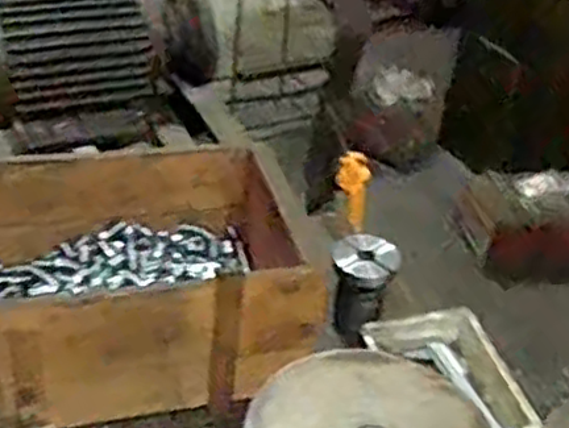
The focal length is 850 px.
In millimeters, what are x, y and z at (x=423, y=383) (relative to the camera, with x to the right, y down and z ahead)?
(112, 136, 672)

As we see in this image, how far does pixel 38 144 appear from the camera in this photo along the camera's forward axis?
3.470 ft

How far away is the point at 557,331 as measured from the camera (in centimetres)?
236.5

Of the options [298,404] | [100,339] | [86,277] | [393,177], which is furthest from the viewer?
[393,177]

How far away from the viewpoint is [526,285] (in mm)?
2393

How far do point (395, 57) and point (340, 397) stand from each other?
234.1 centimetres

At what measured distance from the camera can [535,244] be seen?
2338 mm

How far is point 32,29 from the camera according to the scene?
102.2cm

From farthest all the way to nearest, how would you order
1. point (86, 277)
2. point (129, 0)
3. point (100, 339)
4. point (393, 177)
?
1. point (393, 177)
2. point (129, 0)
3. point (86, 277)
4. point (100, 339)

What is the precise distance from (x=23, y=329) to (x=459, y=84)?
240.1 cm

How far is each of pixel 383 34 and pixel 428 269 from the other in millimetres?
831

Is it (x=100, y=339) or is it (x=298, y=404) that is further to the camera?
(x=100, y=339)

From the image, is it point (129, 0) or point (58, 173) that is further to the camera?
point (129, 0)

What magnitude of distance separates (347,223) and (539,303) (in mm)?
1437

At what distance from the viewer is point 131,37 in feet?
3.491

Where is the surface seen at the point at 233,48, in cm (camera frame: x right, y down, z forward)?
(-16.2, -53.2, 275.1)

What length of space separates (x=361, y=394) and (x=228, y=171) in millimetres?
395

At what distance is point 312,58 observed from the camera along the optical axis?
9.495 ft

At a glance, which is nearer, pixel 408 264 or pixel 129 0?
pixel 129 0

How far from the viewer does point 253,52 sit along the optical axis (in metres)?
2.815

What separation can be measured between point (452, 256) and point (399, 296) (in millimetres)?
224

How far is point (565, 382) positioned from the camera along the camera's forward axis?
77.31 inches

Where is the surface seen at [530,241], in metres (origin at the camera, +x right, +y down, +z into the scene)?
(0.687, 0.077, 2.343)
